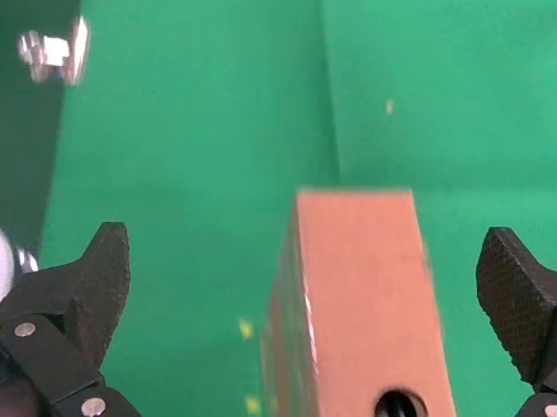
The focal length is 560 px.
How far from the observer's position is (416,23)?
1.915ft

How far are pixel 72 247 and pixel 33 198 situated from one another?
0.269 ft

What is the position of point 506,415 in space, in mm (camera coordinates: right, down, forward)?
(175, 159, 424)

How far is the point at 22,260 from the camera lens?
1.657ft

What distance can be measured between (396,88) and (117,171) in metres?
0.283

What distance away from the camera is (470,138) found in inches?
20.57

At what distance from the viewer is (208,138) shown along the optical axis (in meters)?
0.530

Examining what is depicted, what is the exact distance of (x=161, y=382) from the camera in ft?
1.429

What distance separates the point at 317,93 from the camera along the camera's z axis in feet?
1.804

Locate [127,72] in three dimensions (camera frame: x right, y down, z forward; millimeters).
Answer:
(-156, -140, 568)

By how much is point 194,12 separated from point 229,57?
0.243ft

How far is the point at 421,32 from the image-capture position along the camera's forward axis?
0.578 meters

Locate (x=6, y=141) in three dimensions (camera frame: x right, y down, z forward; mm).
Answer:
(-275, -68, 555)

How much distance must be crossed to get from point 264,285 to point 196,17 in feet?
1.018

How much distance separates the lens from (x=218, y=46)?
0.578 m

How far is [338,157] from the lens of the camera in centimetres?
51.6

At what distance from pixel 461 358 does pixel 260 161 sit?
24.2 cm

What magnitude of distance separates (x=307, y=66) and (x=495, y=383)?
34.1 cm
